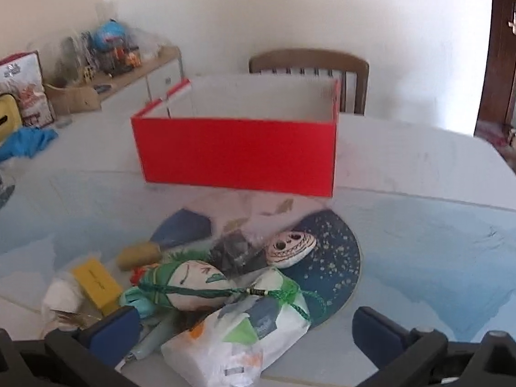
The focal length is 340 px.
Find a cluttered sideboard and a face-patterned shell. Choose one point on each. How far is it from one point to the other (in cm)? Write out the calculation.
Cluttered sideboard: pixel (110, 69), depth ≈ 111.5 cm
Face-patterned shell: pixel (290, 245), depth ≈ 33.2 cm
Difference in the image plane ≈ 84.3 cm
Depth difference = 111.5 - 33.2 = 78.3 cm
Straight-line distance = √(difference in the image plane² + depth difference²) = √(84.3² + 78.3²) = 115.1 cm
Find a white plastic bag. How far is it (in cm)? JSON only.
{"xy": [238, 348], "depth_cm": 23.4}
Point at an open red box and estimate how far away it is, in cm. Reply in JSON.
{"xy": [238, 152], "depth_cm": 43.2}
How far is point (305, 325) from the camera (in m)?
0.281
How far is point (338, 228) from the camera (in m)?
0.399
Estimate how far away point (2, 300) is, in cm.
33.4
